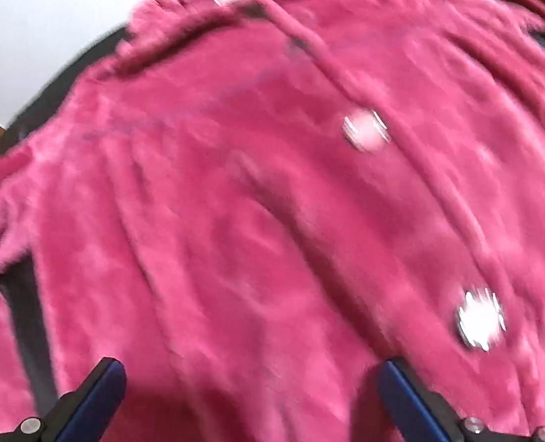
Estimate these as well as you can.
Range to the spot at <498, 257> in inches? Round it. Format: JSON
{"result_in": 4}
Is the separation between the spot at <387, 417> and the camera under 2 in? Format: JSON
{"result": false}
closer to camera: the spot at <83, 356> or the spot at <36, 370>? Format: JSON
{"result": "spot at <83, 356>"}
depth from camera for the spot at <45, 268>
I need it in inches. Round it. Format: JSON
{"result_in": 6}
